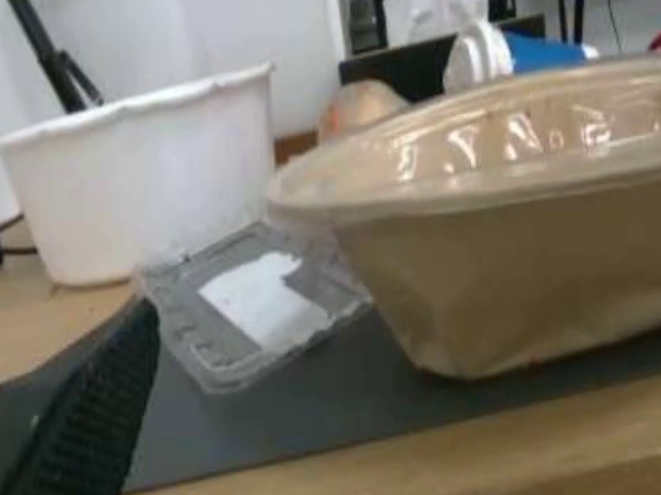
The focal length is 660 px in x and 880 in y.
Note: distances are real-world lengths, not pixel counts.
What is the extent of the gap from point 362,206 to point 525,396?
8.1 cm

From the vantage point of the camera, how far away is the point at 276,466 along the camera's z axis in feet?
0.738

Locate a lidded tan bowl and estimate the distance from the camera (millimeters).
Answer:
(547, 207), 188 millimeters

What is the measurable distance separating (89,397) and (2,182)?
34.01 inches

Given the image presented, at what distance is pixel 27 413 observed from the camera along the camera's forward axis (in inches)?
3.46

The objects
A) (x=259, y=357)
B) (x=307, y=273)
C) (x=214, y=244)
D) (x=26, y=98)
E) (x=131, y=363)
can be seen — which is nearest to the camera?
(x=131, y=363)

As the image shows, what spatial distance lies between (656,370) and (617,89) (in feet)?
0.362

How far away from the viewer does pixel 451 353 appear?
228mm

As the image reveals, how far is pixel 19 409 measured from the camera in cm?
8.9

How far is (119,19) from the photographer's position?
81.2 cm

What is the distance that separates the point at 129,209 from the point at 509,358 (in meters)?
0.316

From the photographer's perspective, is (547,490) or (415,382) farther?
(415,382)

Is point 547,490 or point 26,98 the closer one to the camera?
point 547,490

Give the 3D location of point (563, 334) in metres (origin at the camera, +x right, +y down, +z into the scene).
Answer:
(0.082, 0.023, 0.223)

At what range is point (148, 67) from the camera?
2.688 feet

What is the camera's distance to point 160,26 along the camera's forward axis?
2.657 ft

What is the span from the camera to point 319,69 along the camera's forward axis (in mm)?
795

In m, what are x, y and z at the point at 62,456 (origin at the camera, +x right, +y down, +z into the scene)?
(-0.035, 0.021, 0.089)
